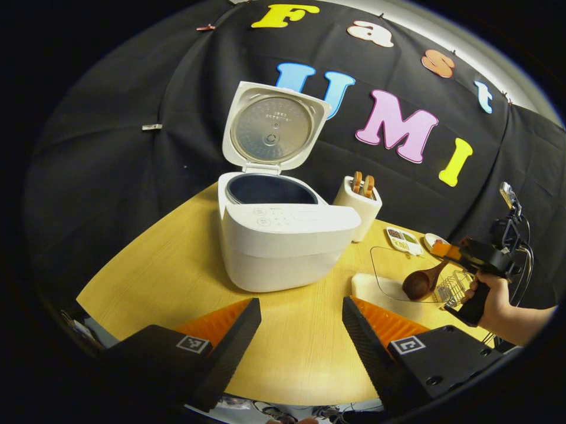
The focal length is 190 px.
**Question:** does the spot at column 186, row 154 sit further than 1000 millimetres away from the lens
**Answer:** no

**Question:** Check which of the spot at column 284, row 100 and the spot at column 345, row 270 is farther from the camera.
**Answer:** the spot at column 345, row 270

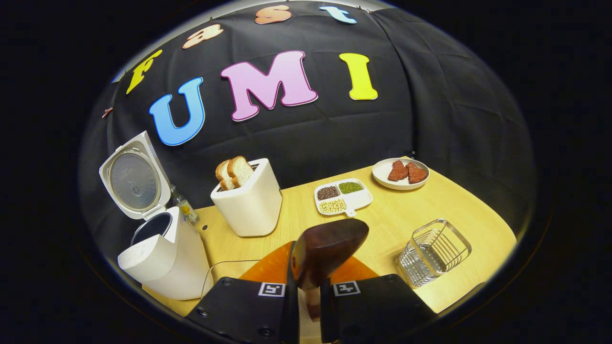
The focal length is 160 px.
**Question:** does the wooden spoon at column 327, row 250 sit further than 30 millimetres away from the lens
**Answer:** yes

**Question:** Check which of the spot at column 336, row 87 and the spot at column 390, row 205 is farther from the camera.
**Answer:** the spot at column 336, row 87

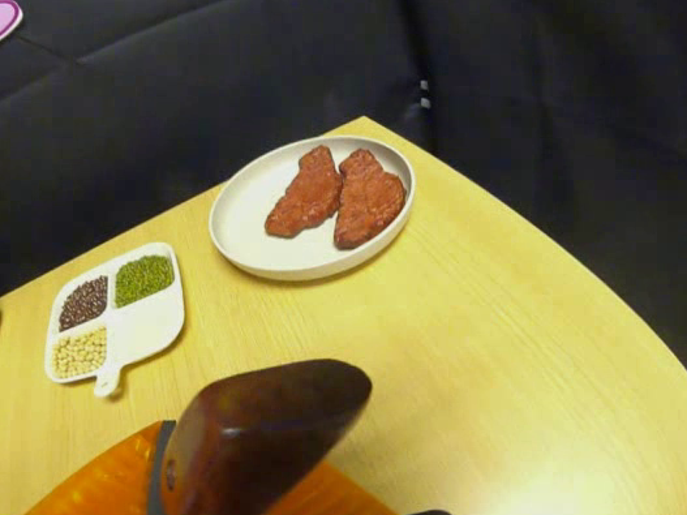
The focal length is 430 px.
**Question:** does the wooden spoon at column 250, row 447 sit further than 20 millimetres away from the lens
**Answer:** yes

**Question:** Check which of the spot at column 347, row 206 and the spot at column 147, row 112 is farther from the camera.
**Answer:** the spot at column 147, row 112

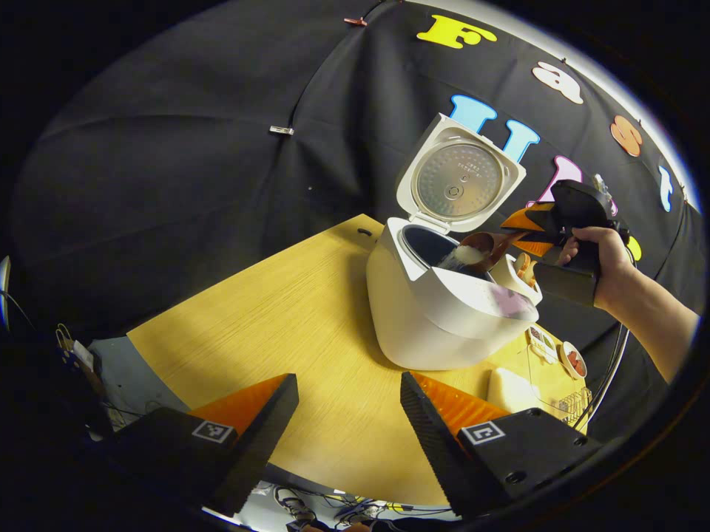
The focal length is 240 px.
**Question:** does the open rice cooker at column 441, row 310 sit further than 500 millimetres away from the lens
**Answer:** no

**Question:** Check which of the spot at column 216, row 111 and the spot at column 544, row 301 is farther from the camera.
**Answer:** the spot at column 544, row 301

